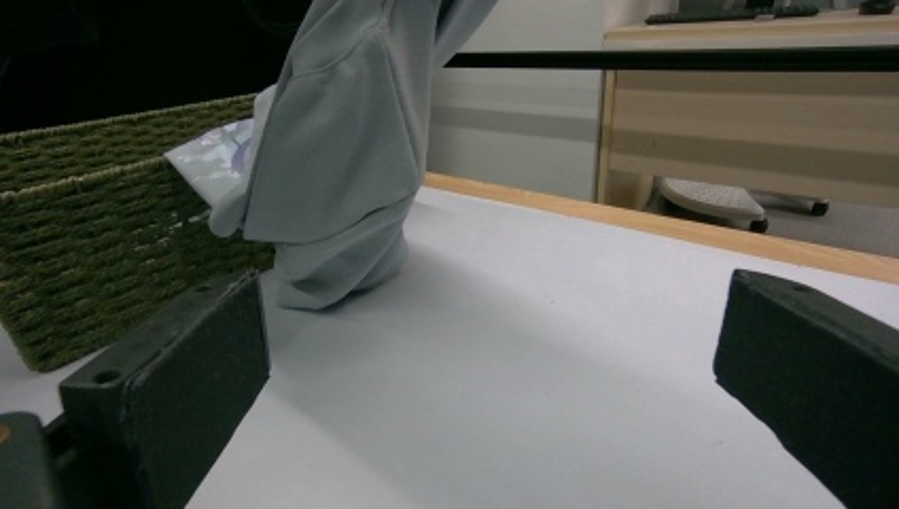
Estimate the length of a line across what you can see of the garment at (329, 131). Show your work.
Real size ≈ 9.5 cm
Opposite edges: (269, 110), (425, 166)
Apparent size = √((425 − 269)² + (166 − 110)²) = 166 px
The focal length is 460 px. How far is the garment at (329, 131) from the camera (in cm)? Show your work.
Depth = focal length × real size ÷ apparent size = 460 × 9.5 ÷ 166 = 26.3 cm
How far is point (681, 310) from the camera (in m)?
0.323
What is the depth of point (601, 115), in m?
1.392
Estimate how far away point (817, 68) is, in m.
0.840
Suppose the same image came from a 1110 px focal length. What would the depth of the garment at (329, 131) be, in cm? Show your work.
Depth = focal length × real size ÷ apparent size = 1110 × 9.5 ÷ 166 = 63.5 cm
